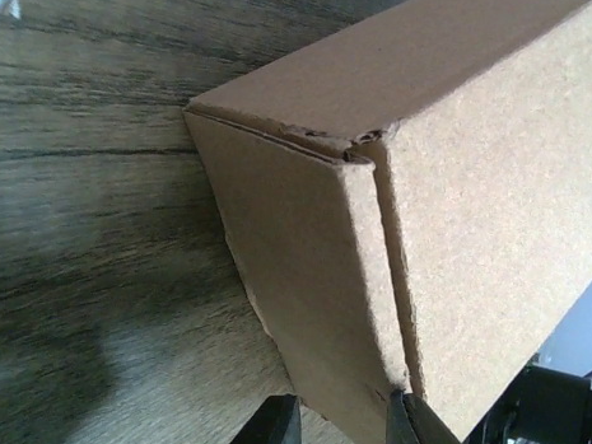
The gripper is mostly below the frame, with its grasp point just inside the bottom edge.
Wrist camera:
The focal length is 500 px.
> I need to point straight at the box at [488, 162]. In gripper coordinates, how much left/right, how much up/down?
Right 25 millimeters and up 47 millimeters.
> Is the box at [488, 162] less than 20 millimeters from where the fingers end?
No.
